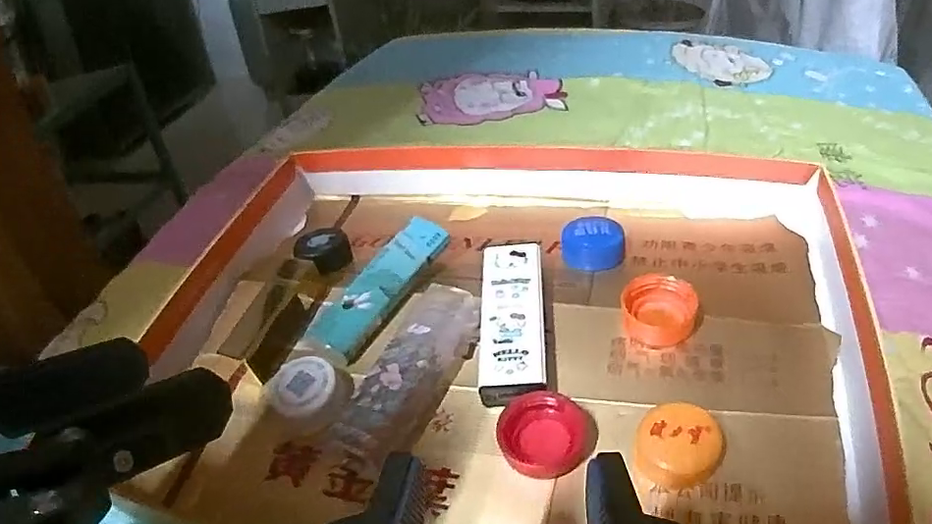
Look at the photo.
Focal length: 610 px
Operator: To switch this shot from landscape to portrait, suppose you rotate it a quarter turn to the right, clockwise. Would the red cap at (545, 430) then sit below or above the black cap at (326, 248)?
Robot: below
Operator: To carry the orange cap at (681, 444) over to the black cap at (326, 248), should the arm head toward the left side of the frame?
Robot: yes
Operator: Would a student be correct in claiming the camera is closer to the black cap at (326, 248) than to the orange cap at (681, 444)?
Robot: no
